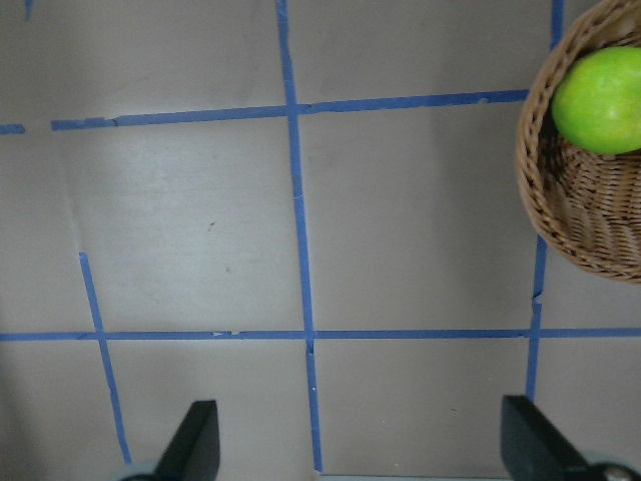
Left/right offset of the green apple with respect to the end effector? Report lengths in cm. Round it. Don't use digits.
Right nineteen centimetres

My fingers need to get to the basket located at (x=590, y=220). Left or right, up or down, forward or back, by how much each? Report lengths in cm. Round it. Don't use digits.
Right twenty-three centimetres, up five centimetres, forward twenty-seven centimetres

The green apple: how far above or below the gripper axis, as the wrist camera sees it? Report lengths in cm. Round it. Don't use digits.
Up fourteen centimetres

